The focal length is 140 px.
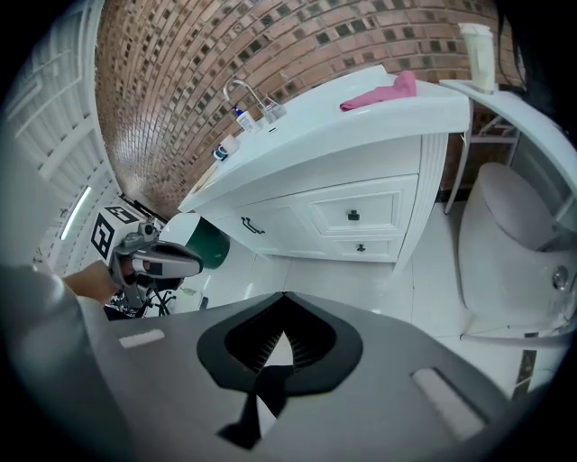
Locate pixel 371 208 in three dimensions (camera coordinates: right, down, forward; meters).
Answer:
(0.220, -0.050, 0.323)

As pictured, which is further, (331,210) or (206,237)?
(206,237)

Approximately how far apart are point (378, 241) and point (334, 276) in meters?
0.447

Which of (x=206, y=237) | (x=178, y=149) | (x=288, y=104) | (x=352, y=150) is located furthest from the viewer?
(x=206, y=237)

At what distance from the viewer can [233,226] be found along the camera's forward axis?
719mm

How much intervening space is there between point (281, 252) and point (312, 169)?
0.636 meters

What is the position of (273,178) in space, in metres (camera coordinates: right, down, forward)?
(-0.037, -0.127, 0.334)

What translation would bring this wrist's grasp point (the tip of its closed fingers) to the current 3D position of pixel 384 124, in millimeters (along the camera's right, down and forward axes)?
(137, -193, 27)

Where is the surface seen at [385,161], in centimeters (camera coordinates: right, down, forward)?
(18.4, -12.5, 21.0)

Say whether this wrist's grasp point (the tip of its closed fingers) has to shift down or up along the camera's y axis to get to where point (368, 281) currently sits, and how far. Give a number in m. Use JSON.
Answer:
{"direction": "down", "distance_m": 0.257}

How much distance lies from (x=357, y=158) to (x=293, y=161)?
123 millimetres

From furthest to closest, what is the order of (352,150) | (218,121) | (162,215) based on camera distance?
1. (162,215)
2. (218,121)
3. (352,150)

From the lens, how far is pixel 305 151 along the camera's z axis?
209 millimetres

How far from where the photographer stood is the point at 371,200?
0.986ft

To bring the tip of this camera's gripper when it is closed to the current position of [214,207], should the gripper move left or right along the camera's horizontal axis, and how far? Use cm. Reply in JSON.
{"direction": "left", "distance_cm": 33.7}

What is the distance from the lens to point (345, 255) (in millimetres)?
621

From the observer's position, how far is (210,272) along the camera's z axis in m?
1.563

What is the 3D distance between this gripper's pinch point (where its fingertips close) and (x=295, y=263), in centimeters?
92.5

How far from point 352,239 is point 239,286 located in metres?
1.121

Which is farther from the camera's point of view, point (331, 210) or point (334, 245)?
point (334, 245)

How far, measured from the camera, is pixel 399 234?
366 mm

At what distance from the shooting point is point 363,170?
0.242 metres

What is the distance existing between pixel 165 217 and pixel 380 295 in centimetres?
493.0

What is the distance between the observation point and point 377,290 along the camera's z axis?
0.636m

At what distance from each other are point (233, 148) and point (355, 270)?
105.0 centimetres

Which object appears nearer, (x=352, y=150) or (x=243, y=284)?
(x=352, y=150)

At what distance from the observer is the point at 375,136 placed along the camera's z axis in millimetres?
153
